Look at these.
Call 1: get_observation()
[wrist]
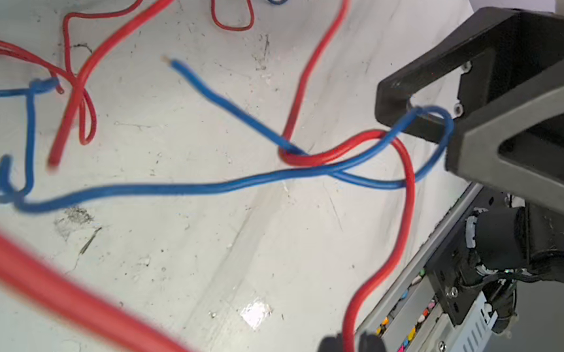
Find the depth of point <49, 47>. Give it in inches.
Estimated at 10.9 inches.

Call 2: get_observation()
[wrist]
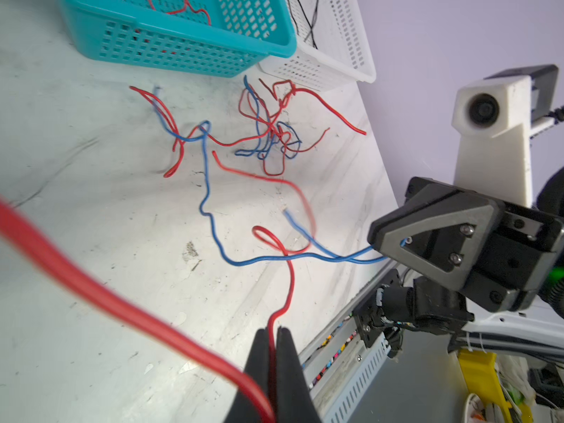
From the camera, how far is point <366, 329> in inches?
17.7 inches or so.

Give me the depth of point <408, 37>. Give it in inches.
Its depth is about 24.8 inches.

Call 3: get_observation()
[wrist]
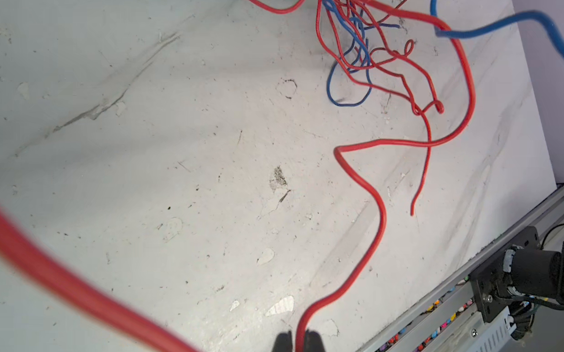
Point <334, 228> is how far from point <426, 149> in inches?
They're about 7.2 inches apart.

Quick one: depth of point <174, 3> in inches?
Looks like 10.5 inches.

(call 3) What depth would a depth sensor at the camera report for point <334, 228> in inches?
12.6 inches.

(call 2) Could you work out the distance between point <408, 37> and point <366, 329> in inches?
Around 26.7 inches, point to point.

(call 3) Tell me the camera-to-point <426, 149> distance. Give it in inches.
Roughly 15.9 inches from the viewpoint.

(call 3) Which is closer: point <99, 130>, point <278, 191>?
Pretty sure it's point <99, 130>.

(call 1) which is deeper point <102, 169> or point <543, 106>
Looks like point <102, 169>.

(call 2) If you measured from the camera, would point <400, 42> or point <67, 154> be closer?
It's point <67, 154>.

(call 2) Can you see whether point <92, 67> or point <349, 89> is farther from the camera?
That would be point <349, 89>.

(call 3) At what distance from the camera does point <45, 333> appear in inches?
I'd say 8.2 inches.

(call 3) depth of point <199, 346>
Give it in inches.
Around 9.8 inches.

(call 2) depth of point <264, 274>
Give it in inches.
That's 13.2 inches.

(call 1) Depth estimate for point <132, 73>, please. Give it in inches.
Roughly 12.0 inches from the viewpoint.

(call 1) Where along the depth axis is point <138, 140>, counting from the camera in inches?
The depth is 11.8 inches.

